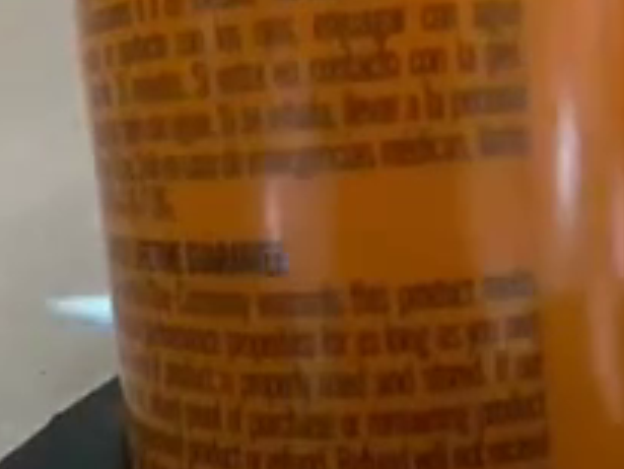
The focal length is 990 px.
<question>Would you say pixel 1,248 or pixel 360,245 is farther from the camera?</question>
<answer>pixel 1,248</answer>
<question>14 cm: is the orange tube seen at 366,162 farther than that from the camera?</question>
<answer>no</answer>
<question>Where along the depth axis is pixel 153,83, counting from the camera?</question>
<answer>6.6 cm</answer>
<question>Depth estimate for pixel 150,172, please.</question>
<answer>6.8 cm</answer>
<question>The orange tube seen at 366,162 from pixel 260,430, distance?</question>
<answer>1.9 cm</answer>
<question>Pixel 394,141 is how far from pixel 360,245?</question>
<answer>0.7 cm</answer>
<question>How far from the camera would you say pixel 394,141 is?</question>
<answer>6.1 cm</answer>
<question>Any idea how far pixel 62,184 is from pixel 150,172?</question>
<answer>22.3 cm</answer>
